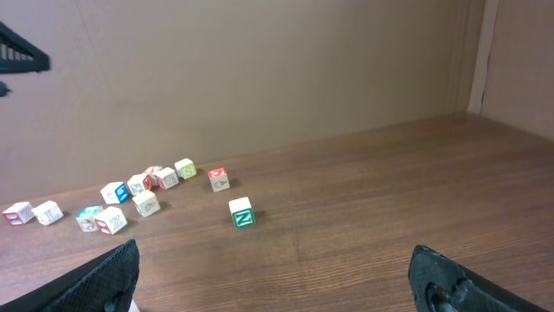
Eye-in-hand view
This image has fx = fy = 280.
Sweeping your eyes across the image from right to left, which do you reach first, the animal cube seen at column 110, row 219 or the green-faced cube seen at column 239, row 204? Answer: The green-faced cube
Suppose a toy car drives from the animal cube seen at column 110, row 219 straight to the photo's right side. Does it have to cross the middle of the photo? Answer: Yes
